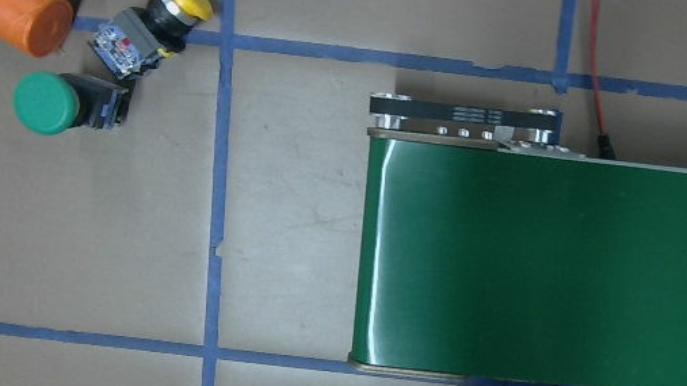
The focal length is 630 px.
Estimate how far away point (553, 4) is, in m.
0.440
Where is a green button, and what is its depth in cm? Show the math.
Position in the image: (45, 99)
Edges: (15, 88), (75, 118)
Apparent size = √((75 - 15)² + (118 - 88)²) = 67 px
Actual size ≈ 3.9 cm
Distance from the camera = focal length · actual size / apparent size = 630 · 3.9 / 67 = 36.7 cm
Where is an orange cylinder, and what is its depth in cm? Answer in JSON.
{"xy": [22, 11], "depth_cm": 40.0}
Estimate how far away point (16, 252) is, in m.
0.476
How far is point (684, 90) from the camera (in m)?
0.451
